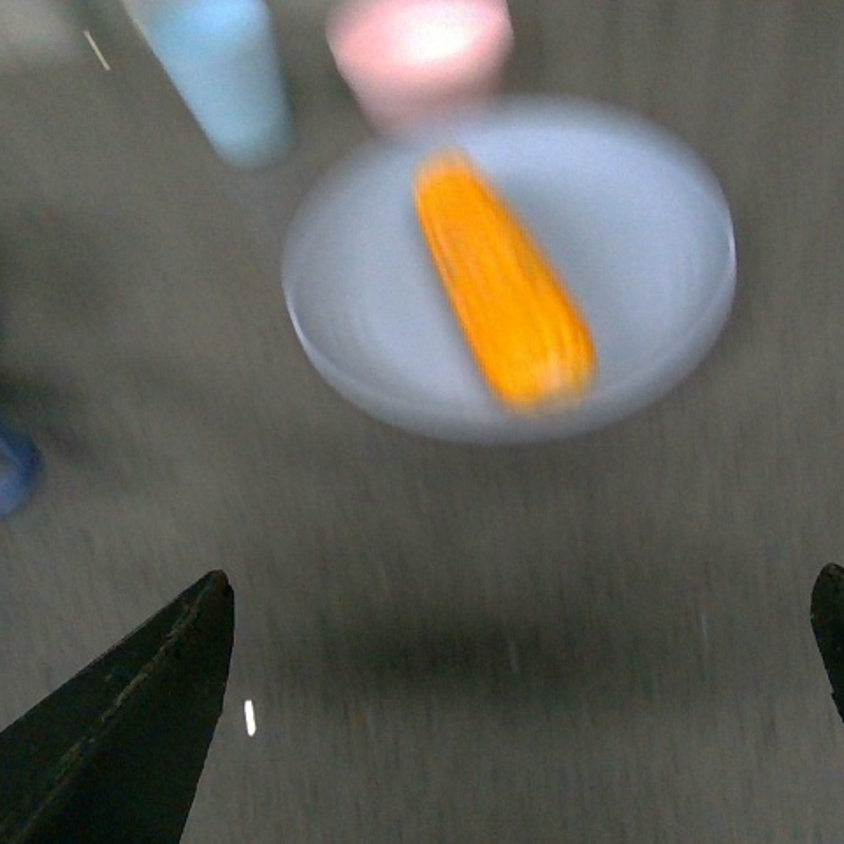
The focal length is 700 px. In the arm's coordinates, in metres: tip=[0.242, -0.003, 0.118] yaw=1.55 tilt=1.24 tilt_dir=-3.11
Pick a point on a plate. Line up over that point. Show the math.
Plate: at (625, 210)
Going straight down, the gripper lands at: (555, 835)
Gap right in the image: about 0.062 m
Gap up in the image: about 0.301 m
Image right, in the arm's axes = (cos(yaw), sin(yaw)) = (cos(1.55), sin(1.55)) = (0.021, 1.000)
Image up, in the arm's axes = (-sin(yaw), cos(yaw)) = (-1.000, 0.021)
Move = gap right * image right + gap up * image up = 0.062 * (0.021, 1.000) + 0.301 * (-1.000, 0.021) = (-0.300, 0.068) m
Goal = tip + move = (0.242, -0.003) + (-0.300, 0.068) = (-0.058, 0.065) m
Length of the move = sqrt((-0.300)^2 + 0.068^2) = 0.308 m
Lined up already (within 0.02 m)? 0.308 >= 0.02, so no
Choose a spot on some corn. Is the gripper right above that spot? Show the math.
Corn: at (523, 326)
Going straight down, the gripper lands at: (555, 835)
Gap right in the image: about 0.001 m
Gap up in the image: about 0.186 m
Image right, in the arm's axes = (cos(yaw), sin(yaw)) = (cos(1.55), sin(1.55)) = (0.021, 1.000)
Image up, in the arm's axes = (-sin(yaw), cos(yaw)) = (-1.000, 0.021)
Move = gap right * image right + gap up * image up = 0.001 * (0.021, 1.000) + 0.186 * (-1.000, 0.021) = (-0.186, 0.005) m
Goal = tip + move = (0.242, -0.003) + (-0.186, 0.005) = (0.056, 0.002) m
Length of the move = sqrt((-0.186)^2 + 0.005^2) = 0.186 m
Lined up (within 0.02 m)? 0.186 >= 0.02, so no
